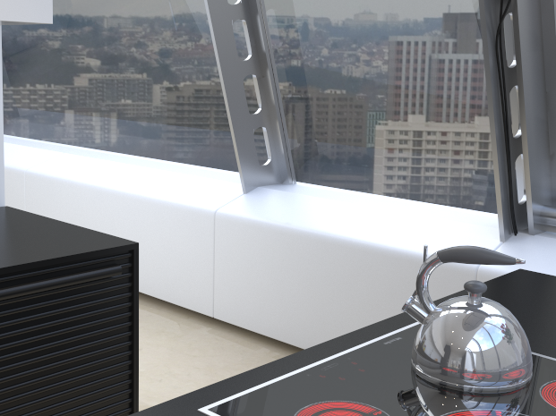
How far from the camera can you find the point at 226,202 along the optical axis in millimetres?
4237

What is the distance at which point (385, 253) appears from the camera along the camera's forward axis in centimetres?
343

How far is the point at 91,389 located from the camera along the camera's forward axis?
7.90 feet

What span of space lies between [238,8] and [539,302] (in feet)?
8.62

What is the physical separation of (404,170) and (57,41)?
9.56 ft

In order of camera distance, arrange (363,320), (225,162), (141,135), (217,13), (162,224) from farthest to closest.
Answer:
(141,135) → (225,162) → (162,224) → (217,13) → (363,320)

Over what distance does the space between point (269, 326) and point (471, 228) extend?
1156mm

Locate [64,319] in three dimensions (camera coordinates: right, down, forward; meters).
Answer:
(-0.61, 0.32, 2.29)

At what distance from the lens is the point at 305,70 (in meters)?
4.06

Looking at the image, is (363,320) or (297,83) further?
(297,83)

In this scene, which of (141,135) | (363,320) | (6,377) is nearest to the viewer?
(6,377)

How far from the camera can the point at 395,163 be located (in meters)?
3.90

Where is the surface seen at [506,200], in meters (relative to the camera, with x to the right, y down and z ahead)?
(0.93, -0.03, 3.22)

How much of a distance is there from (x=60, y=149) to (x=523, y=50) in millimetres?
3833

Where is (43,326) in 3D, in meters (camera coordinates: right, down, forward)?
(-0.65, 0.33, 2.25)

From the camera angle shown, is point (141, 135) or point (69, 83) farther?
point (69, 83)

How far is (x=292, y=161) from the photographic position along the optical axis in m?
4.40

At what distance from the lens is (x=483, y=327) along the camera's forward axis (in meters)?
1.40

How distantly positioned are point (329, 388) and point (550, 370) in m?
0.43

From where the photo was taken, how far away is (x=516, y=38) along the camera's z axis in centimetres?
296

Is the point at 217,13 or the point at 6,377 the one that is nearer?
the point at 6,377

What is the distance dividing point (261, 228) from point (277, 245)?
126mm

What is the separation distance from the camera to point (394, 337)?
164 cm
